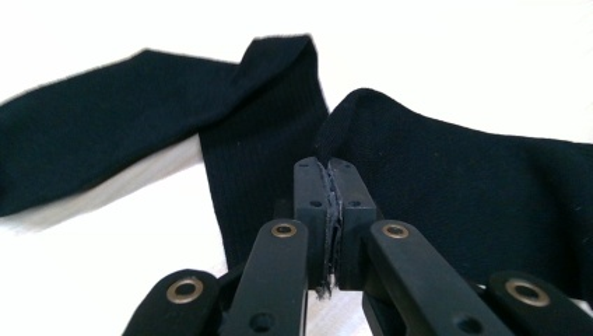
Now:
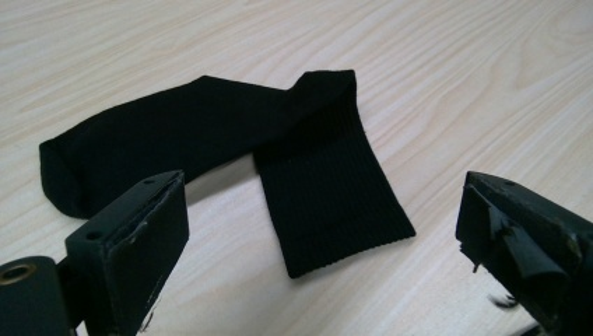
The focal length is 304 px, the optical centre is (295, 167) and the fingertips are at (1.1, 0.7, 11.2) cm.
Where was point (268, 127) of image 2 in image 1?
[213, 104]
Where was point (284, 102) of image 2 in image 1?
[233, 77]
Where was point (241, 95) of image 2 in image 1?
[185, 71]
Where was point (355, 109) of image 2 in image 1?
[317, 83]
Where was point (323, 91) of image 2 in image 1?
[272, 60]
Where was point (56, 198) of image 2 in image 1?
out of view
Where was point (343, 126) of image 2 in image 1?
[302, 102]
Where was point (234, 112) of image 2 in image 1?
[176, 89]
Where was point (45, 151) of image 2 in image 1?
out of view
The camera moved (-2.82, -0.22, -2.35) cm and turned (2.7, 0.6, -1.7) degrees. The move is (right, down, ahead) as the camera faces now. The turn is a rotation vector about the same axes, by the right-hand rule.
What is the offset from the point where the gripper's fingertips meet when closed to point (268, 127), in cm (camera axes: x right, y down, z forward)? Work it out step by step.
Same point in image 1: (213, 104)
Lens distortion: small
Corrected for the turn = (213, 104) rotated by (-2.7, -0.6, 1.7) degrees = (212, 116)
Disparity in x = 212 − 268 = -56 px
Pixels from centre = 212 − 295 = -83 px
Depth = (focal length × move right − pixels from centre × move ahead) / disparity = (304 × (-2.82) − (-83) × (-2.35)) / (-56) = (-857.28 − 195.05) / (-56) = -1052.33 / (-56) = 18.8 cm
Right of the camera = (x − centre x) × depth / focal length = (268 − 295) × 18.8 / 304 = -1.7 cm
Down from the camera = (y − centre y) × depth / focal length = (127 − 167) × 18.8 / 304 = -2.5 cm
Offset = (right, down, depth) − fingertips = (-1.7, -2.5, 18.8) − (1.1, 0.7, 11.2) = (-2.8, -3.2, 7.6) cm
Is that point where the fingertips would close? no
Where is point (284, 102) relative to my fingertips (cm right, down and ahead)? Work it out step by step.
Same point in image 1: (233, 77)
Lens distortion: small
Corrected for the turn = (233, 77) rotated by (-2.7, -0.6, 1.7) degrees = (233, 90)
Disparity in x = 233 − 284 = -51 px
Pixels from centre = 233 − 295 = -62 px
Depth = (focal length × move right − pixels from centre × move ahead) / disparity = (304 × (-2.82) − (-62) × (-2.35)) / (-51) = (-857.28 − 145.7) / (-51) = -1002.98 / (-51) = 19.7 cm
Right of the camera = (x − centre x) × depth / focal length = (284 − 295) × 19.7 / 304 = -0.7 cm
Down from the camera = (y − centre y) × depth / focal length = (102 − 167) × 19.7 / 304 = -4.2 cm
Offset = (right, down, depth) − fingertips = (-0.7, -4.2, 19.7) − (1.1, 0.7, 11.2) = (-1.8, -4.9, 8.5) cm
Is that point where the fingertips would close? no
